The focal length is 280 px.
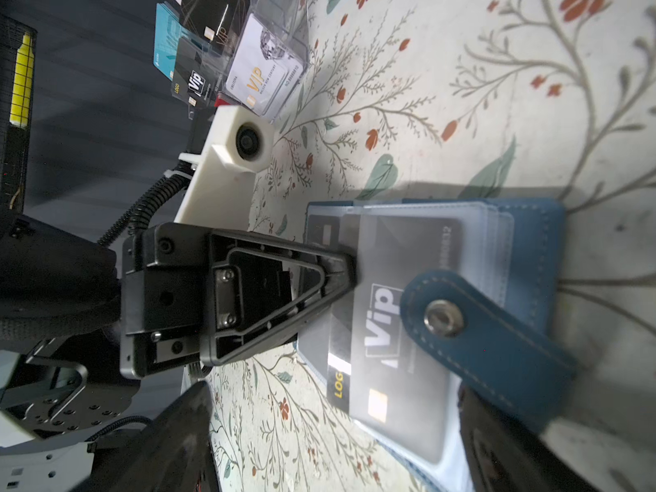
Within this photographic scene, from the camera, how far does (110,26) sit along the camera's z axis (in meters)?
0.535

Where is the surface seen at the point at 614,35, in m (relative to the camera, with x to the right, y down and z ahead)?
(0.080, -0.055, 0.073)

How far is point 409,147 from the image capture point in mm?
134

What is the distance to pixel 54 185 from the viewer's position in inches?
21.02

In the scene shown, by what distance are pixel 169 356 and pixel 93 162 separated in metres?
0.603

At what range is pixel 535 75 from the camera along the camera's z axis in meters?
0.089

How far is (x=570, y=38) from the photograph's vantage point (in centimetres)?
8.2

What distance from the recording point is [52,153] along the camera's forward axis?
0.524 meters

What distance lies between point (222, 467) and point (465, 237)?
16.02 inches

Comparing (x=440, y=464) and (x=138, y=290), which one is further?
(x=138, y=290)

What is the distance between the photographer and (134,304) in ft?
0.424

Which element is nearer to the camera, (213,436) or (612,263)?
(612,263)

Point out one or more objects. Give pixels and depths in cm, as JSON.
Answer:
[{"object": "black credit card", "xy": [387, 306], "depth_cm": 11.3}]

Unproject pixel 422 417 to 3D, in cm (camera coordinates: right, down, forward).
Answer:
(3.5, 5.9, 10.2)

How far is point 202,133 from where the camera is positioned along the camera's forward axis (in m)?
0.170

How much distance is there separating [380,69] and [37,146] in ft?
2.173

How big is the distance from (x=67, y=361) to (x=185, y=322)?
0.115m

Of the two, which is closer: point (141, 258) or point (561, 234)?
point (561, 234)
